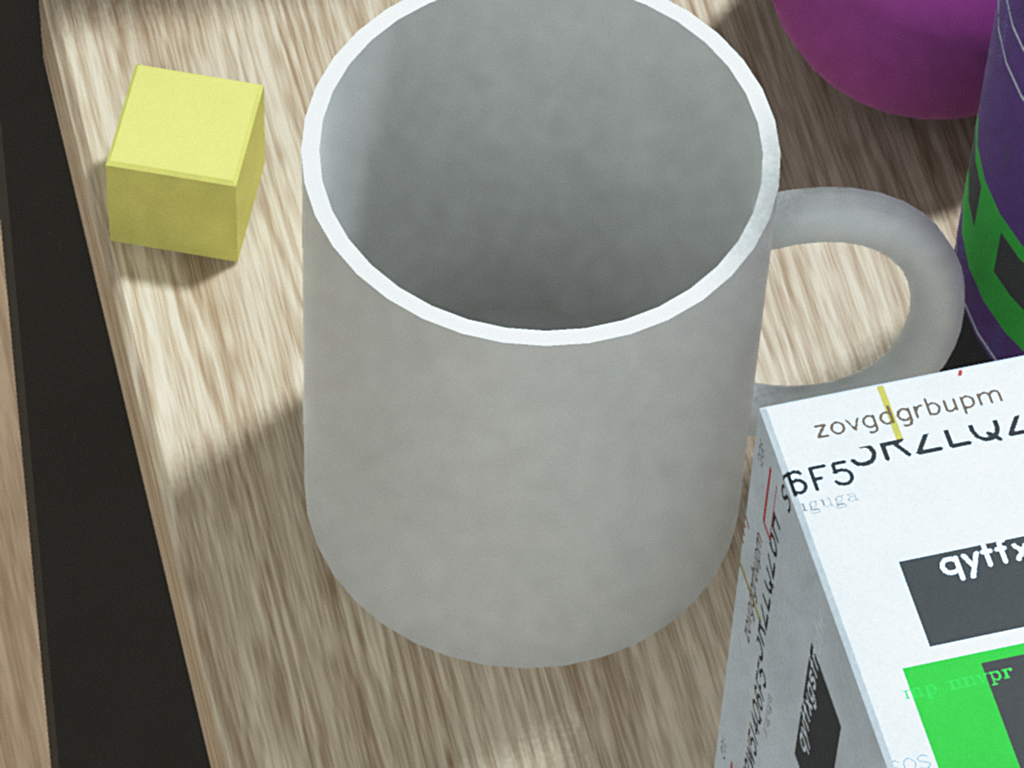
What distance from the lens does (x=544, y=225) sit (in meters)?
0.905

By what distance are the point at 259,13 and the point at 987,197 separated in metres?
0.184

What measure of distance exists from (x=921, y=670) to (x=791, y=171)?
301 mm

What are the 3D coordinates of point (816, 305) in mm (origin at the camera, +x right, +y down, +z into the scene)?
(59, -15, 935)

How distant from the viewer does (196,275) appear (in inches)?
36.78

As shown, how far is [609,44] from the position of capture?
85.9 centimetres

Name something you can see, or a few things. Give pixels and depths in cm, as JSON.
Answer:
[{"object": "block", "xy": [186, 162], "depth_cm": 91.8}]

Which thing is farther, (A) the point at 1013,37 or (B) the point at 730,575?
(B) the point at 730,575

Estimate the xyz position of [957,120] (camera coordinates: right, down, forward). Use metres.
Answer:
(0.089, -0.053, 0.963)

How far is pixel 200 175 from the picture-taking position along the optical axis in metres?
0.916

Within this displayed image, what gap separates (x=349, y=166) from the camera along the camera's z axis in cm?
85.9

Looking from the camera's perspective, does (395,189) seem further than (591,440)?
Yes

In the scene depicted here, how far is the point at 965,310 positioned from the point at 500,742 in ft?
0.383

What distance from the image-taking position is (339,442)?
2.812 feet

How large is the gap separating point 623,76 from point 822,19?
75 mm

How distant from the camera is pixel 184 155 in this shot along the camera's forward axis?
919 mm

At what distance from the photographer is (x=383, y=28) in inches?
33.09
